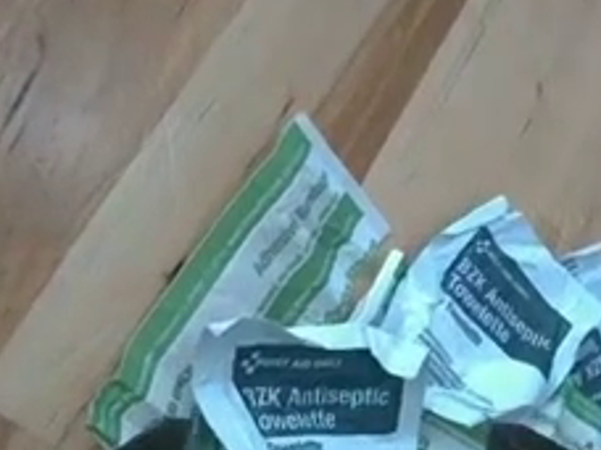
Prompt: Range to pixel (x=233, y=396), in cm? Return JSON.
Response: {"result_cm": 16.0}

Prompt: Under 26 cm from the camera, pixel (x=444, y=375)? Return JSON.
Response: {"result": true}

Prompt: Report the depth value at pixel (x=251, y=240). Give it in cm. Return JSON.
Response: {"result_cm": 17.1}

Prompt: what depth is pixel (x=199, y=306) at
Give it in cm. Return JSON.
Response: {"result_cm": 16.3}

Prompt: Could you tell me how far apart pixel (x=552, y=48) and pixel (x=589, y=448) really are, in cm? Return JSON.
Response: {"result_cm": 10.3}

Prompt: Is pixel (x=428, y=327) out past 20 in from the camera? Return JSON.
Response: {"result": false}

